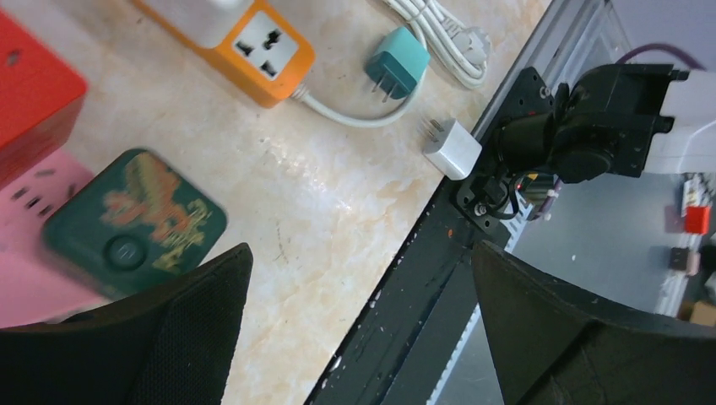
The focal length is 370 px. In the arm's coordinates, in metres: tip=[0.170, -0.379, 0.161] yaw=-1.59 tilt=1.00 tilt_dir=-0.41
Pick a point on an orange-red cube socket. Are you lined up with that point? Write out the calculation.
Orange-red cube socket: at (43, 89)
Where the gripper would land if lowered straight down: (262, 231)
Offset right in the image: about -0.113 m
Offset up in the image: about 0.063 m
Image right, in the arm's axes = (cos(yaw), sin(yaw)) = (cos(-1.59), sin(-1.59)) = (-0.019, -1.000)
Image up, in the arm's axes = (-sin(yaw), cos(yaw)) = (1.000, -0.019)
Move = offset right * image right + offset up * image up = -0.113 * (-0.019, -1.000) + 0.063 * (1.000, -0.019) = (0.065, 0.112) m
Goal = tip + move = (0.170, -0.379) + (0.065, 0.112) = (0.235, -0.267) m
Distance to move = sqrt(0.065^2 + 0.112^2) = 0.129 m
Lined up (within 0.02 m)? 0.129 >= 0.02, so no
